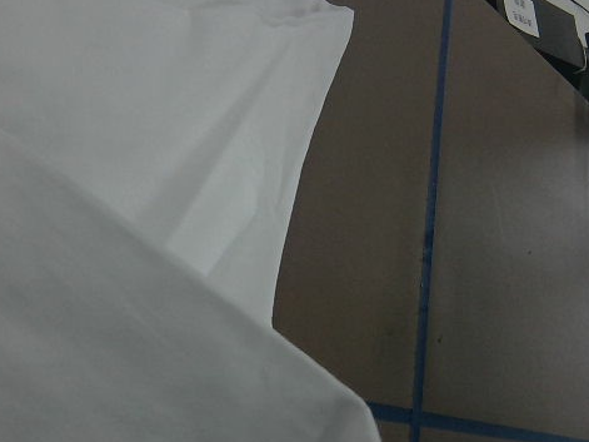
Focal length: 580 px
Q: how much behind pixel [151, 16] is pixel [480, 329]
A: 6.2 inches
Q: Quick one: depth of pixel [39, 132]?
A: 10.5 inches
Q: Please tell me whether pixel [509, 386] or pixel [394, 382] is farther from the camera.
A: pixel [509, 386]
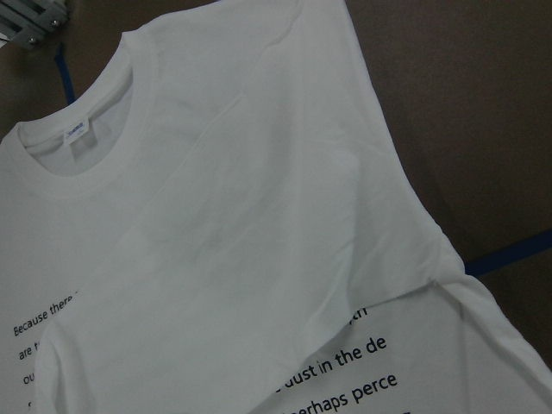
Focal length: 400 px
Q: how much behind pixel [423, 341] is pixel [59, 215]
A: 5.2 inches
Q: Quick one: depth of pixel [195, 180]?
A: 13.1 inches
Q: Please tell me whether pixel [35, 245] or pixel [516, 216] is farther from the camera.
A: pixel [35, 245]
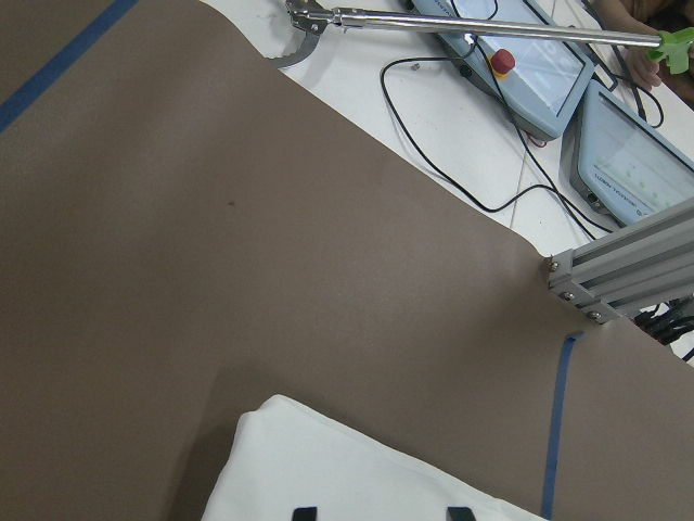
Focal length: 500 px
Q: how much behind pixel [76, 149] is pixel [451, 73]
A: 14.5 inches
Q: Quick one: depth of pixel [75, 354]?
A: 9.3 inches
Q: Please tell me whether pixel [554, 231] or pixel [409, 228] is farther from the camera.
A: pixel [554, 231]
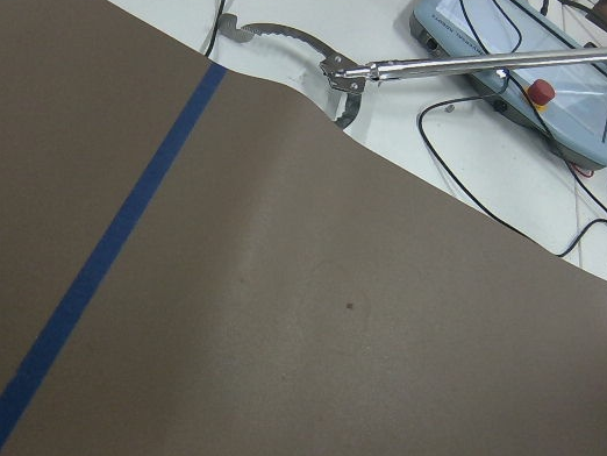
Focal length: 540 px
Q: how much behind pixel [418, 422] is pixel [598, 426]
A: 2.0 inches
Q: Quick one: depth of pixel [473, 349]?
A: 12.0 inches
Q: Please tell me whether pixel [470, 72] or pixel [472, 419] is farther from the camera.
A: pixel [470, 72]
